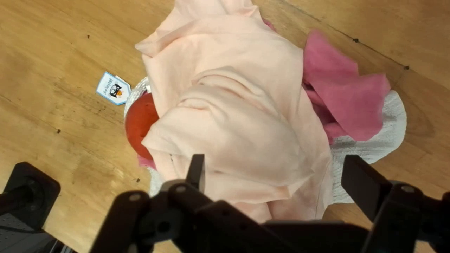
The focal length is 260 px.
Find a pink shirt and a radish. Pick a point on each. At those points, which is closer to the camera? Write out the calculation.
Pink shirt: pixel (348, 98), depth ~ 23.7 cm
Radish: pixel (140, 121), depth ~ 28.9 cm
Depths: 23.7 < 28.9
Closer to the camera: pink shirt
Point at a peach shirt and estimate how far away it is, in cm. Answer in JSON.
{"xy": [228, 129], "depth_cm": 20.3}
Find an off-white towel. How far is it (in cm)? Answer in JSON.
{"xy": [394, 123], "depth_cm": 28.8}
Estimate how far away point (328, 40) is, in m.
0.317
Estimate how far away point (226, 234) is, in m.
0.081
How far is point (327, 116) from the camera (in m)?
0.260
